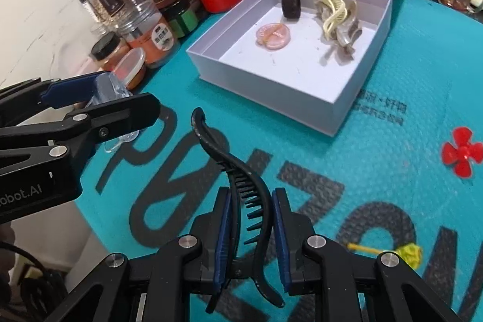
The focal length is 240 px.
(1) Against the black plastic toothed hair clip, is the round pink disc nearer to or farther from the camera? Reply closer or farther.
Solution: farther
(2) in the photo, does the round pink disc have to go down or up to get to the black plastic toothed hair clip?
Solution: down
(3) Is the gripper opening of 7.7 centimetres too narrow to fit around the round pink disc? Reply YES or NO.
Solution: NO.
